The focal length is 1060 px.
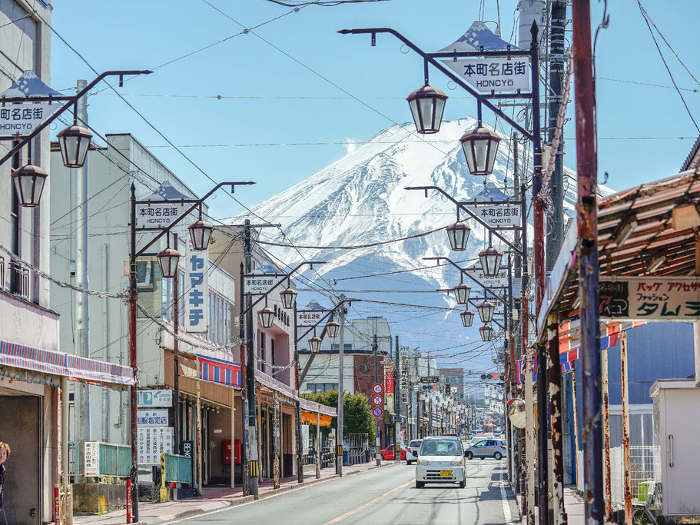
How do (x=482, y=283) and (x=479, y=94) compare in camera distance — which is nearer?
(x=479, y=94)

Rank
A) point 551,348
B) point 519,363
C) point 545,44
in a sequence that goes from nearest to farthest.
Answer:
point 551,348, point 545,44, point 519,363

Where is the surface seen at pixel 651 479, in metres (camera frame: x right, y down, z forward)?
(6.51, 4.67, 22.72)

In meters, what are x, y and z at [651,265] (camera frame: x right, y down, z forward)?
(3.50, 0.04, 12.24)

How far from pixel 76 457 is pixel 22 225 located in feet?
24.8

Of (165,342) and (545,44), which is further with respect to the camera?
(165,342)

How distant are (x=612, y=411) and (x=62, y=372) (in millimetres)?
15492

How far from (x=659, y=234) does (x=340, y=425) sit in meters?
43.8

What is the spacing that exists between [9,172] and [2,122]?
5.55 meters

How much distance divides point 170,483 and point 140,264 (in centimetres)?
789

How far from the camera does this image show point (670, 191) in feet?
28.3

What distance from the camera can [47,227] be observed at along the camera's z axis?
79.0 feet

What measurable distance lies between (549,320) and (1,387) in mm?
12794

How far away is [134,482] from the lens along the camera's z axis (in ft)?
77.2

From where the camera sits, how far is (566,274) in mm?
8696

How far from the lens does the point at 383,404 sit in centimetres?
7443

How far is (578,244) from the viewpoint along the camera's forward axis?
314 inches

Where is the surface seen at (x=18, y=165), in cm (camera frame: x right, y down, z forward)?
(-722, -210, 2298)

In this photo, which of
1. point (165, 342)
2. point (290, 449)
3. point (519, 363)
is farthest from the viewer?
point (290, 449)

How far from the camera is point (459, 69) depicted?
14.5 meters

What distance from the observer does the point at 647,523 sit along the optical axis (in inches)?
816

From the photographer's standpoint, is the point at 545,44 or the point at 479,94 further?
the point at 545,44

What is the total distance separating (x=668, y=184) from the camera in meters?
8.33
